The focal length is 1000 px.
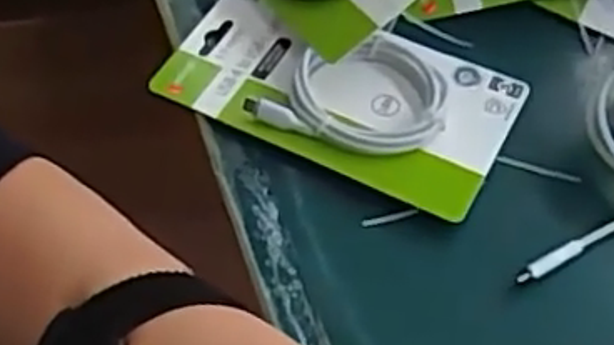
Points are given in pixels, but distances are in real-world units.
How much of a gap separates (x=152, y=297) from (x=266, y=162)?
23.3 centimetres

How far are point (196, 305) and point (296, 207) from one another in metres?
0.23

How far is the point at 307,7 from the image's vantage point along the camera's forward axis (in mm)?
540

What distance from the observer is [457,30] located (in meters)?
0.56

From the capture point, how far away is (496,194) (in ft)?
1.66

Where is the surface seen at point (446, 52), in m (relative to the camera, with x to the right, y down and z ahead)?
(0.076, -0.066, 0.550)

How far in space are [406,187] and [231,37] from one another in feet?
0.45

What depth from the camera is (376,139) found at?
510 millimetres

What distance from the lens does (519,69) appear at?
54.4 cm

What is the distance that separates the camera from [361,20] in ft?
1.71

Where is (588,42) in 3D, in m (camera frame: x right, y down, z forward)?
(0.160, -0.074, 0.572)

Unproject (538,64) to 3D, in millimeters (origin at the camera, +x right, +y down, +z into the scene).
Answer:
(127, -60, 551)

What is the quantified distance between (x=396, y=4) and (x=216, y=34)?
105 mm

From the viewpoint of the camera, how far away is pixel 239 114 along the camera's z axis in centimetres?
51.8

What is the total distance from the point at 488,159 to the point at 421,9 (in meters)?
0.10

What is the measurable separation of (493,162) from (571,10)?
12.1cm

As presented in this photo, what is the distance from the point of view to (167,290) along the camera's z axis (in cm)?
28.8

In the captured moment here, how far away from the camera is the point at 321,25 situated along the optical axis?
1.748ft
